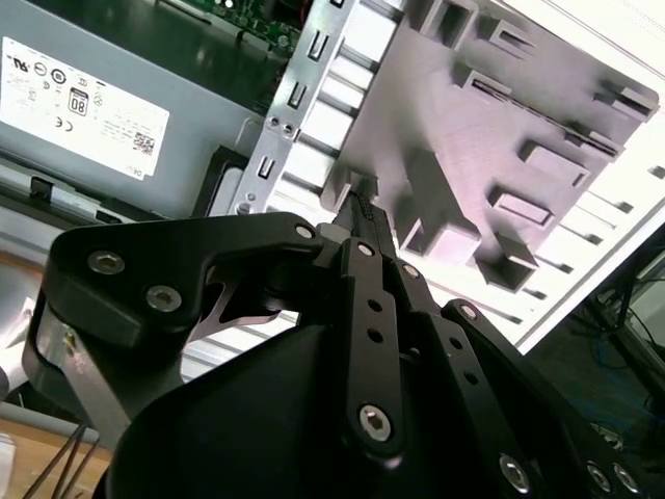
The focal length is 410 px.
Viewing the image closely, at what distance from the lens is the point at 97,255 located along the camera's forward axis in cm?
7.6

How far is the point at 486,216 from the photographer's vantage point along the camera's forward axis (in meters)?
0.389

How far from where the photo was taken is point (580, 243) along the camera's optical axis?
40.9 cm

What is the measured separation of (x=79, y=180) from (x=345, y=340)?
0.205m

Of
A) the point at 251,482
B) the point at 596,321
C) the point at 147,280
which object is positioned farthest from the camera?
the point at 596,321

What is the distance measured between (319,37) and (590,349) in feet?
5.848

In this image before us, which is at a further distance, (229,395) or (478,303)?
(478,303)

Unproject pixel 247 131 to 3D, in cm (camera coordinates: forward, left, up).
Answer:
(20.2, 4.1, 5.7)

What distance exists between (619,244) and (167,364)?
462 millimetres

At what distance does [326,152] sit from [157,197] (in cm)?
18.2

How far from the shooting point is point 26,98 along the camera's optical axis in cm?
19.9

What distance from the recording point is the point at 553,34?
0.310 metres

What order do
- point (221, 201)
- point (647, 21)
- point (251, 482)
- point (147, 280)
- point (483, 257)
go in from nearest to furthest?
point (251, 482) < point (147, 280) < point (221, 201) < point (647, 21) < point (483, 257)

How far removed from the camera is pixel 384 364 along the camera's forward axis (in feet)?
0.253

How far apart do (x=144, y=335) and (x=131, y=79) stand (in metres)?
0.168

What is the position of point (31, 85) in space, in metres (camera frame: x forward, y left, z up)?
(0.195, 0.144, 0.077)

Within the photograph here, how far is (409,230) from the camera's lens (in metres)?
0.359

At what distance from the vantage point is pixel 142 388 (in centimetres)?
6.9

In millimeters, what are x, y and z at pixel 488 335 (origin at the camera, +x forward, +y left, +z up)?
(112, -43, -24)

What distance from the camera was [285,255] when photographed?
10.7 cm

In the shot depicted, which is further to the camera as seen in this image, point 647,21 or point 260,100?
point 647,21

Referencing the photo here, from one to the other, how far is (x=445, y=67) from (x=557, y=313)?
30.2cm

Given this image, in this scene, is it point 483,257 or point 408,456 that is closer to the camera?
point 408,456
